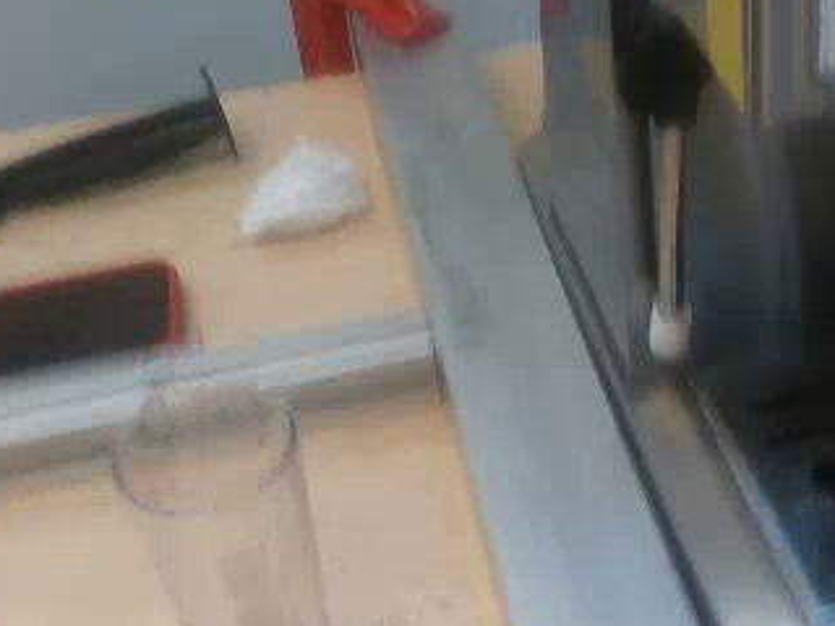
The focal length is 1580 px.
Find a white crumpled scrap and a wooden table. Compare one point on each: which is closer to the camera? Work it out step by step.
White crumpled scrap: at (303, 191), depth ≈ 72.2 cm
Wooden table: at (24, 611), depth ≈ 55.6 cm
Compare the depths: 55.6 < 72.2
Closer: wooden table
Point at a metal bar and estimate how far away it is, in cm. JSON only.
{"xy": [510, 376], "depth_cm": 55.2}
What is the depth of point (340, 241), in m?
0.72
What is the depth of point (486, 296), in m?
0.59
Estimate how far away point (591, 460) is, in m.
0.51
